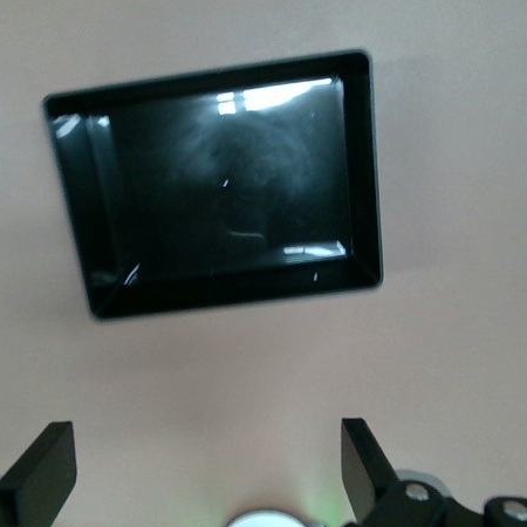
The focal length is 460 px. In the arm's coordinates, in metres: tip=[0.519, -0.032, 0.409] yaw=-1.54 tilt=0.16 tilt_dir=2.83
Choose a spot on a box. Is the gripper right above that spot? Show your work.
Box: pixel (364, 179)
Going straight down, the gripper lands at: (244, 220)
Gap right in the image: about 0.133 m
Gap up in the image: about 0.055 m
Image right, in the arm's axes = (cos(yaw), sin(yaw)) = (cos(-1.54), sin(-1.54)) = (0.031, -1.000)
Image up, in the arm's axes = (-sin(yaw), cos(yaw)) = (1.000, 0.031)
Move = gap right * image right + gap up * image up = 0.133 * (0.031, -1.000) + 0.055 * (1.000, 0.031) = (0.059, -0.131) m
Target = tip + move = (0.519, -0.032) + (0.059, -0.131) = (0.578, -0.163) m
Length of the move = sqrt(0.059^2 + (-0.131)^2) = 0.144 m
Lined up (within 0.02 m)? 0.144 >= 0.02, so no
